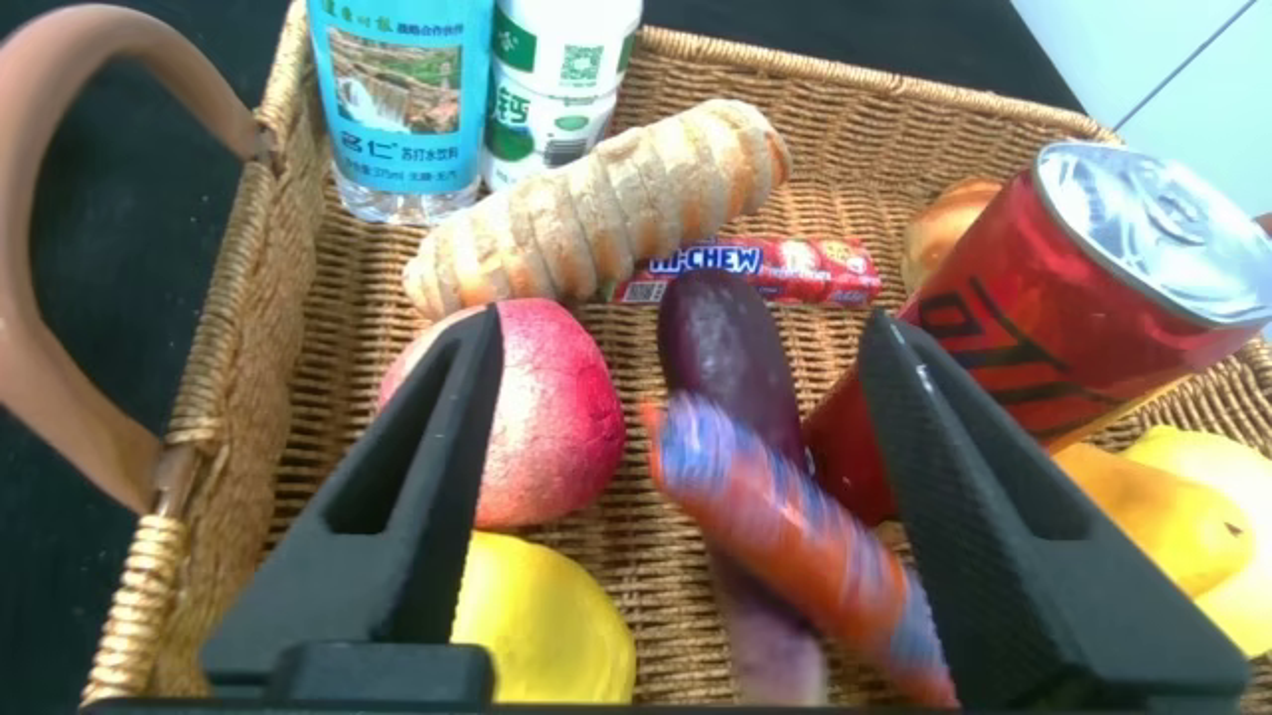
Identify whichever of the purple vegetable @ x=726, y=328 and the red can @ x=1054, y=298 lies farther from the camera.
the purple vegetable

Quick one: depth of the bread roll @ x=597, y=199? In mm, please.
~214 millimetres

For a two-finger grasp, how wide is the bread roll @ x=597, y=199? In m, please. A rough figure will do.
~0.04 metres

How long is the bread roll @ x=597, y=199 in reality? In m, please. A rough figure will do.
~0.14 metres

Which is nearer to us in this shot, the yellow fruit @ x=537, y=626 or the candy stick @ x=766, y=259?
the yellow fruit

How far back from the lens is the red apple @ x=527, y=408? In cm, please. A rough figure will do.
~17 centimetres

